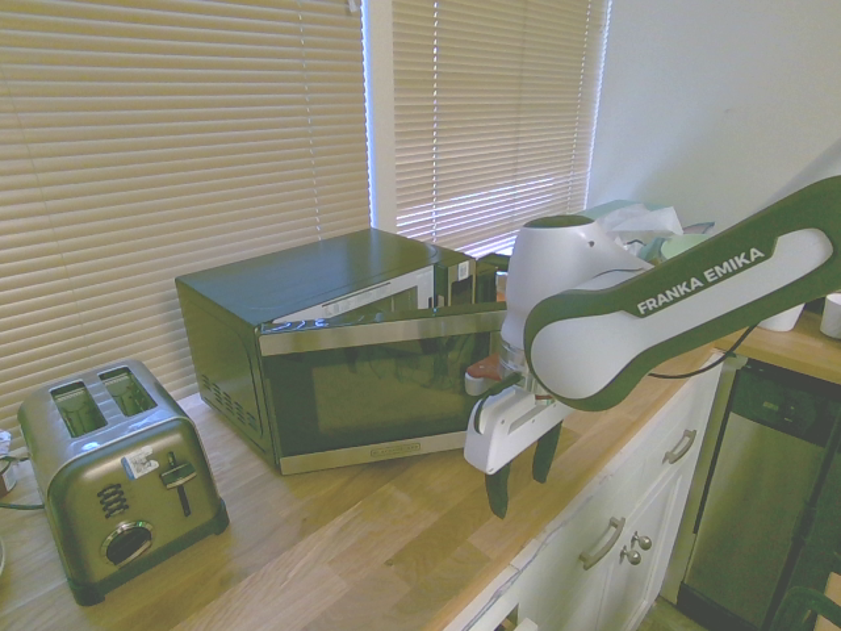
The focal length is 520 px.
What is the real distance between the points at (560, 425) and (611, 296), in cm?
30.6
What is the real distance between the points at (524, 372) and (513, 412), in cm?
4.2
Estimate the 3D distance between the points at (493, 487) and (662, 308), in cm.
32.5
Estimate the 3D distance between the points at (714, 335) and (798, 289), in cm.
5.4
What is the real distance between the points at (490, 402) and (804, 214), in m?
0.30
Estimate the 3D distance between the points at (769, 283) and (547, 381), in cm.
16.6
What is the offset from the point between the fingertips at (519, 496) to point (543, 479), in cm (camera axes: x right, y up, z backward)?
3.4, 1.6, -1.8
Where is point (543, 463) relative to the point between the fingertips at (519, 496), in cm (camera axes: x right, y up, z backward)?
3.2, 3.8, -1.1
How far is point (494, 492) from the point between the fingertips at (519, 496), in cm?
6.6
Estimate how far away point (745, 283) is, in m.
0.33
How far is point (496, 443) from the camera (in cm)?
52.5
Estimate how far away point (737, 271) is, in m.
0.33
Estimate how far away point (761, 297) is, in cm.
32.3
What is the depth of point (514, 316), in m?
0.53
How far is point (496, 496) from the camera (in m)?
0.60
